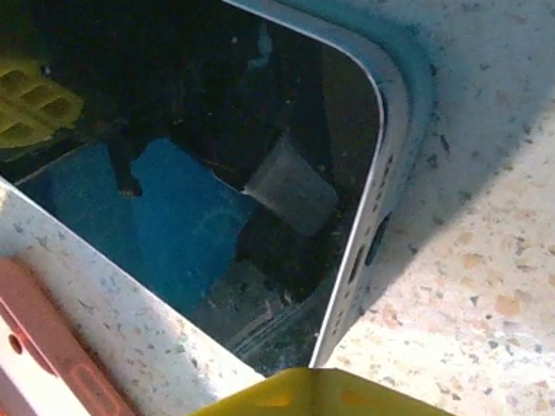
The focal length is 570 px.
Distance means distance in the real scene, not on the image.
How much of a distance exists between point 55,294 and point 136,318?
0.04 meters

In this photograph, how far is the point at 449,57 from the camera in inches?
3.73

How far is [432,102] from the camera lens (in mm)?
99

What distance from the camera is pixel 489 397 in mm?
110

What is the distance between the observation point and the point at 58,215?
0.482 ft

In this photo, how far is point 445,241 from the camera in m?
0.10

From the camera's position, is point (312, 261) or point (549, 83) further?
point (312, 261)

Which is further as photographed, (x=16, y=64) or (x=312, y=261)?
(x=16, y=64)

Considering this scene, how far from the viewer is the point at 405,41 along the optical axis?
9.8cm

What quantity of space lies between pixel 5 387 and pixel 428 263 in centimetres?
17.8

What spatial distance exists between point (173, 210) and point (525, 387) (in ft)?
0.26

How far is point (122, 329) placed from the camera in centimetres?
16.9

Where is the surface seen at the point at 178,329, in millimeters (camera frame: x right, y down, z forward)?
(-26, 33, 155)

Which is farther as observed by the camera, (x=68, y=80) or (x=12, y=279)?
(x=12, y=279)

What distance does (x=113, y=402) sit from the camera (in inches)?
6.79

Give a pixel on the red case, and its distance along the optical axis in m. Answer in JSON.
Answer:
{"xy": [10, 392], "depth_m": 0.216}

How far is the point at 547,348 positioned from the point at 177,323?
0.305 ft

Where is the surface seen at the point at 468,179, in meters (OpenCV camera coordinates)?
(0.034, -0.005, 0.099)
